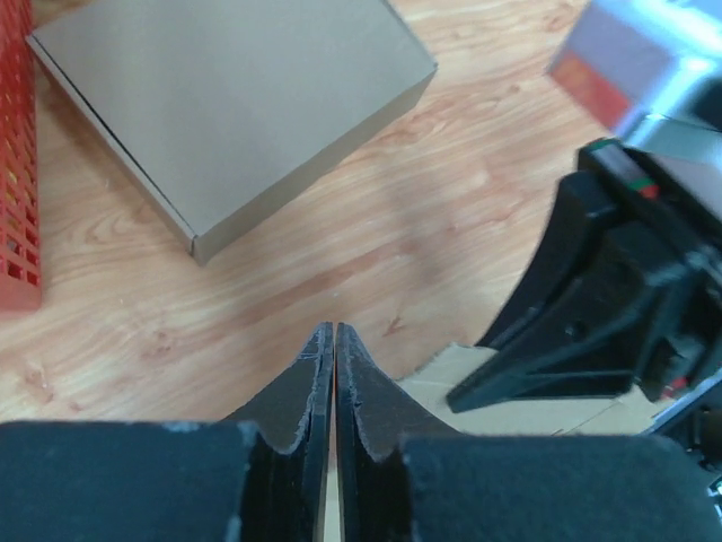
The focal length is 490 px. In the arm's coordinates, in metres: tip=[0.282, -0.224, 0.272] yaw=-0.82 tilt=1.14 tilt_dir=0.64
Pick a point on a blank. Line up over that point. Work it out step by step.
Blank: pixel (517, 418)
Spot straight below the gripper: (252, 368)
Offset right in the picture ≈ 0.113 m
Offset up in the picture ≈ -0.029 m
Picture right, in the arm's axes = (cos(yaw), sin(yaw)) = (cos(-0.82), sin(-0.82)) = (0.682, -0.731)
Picture up, in the arm's axes = (-sin(yaw), cos(yaw)) = (0.731, 0.682)
Move = offset right × picture right + offset up × picture up = 0.113 × (0.682, -0.731) + (-0.029) × (0.731, 0.682) = (0.056, -0.102) m
Goal = tip + move = (0.282, -0.224) + (0.056, -0.102) = (0.338, -0.326) m
Distance to move = √(0.056² + (-0.102)²) = 0.116 m
Lined up before moving (within 0.02 m)? 0.116 ≥ 0.02, so no
